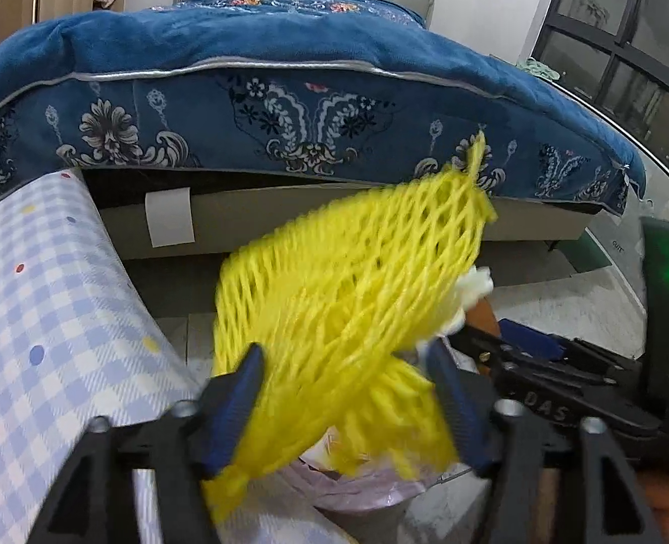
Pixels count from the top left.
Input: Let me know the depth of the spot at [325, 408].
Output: around 10.6cm
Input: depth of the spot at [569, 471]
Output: around 5.2cm
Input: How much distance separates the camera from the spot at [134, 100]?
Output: around 29.3cm
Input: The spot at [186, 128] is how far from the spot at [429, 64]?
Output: around 34.7cm
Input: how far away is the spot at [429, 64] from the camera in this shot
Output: around 35.3cm
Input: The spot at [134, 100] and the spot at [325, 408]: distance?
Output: around 41.5cm
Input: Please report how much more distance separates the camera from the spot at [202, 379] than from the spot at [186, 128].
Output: around 18.9cm
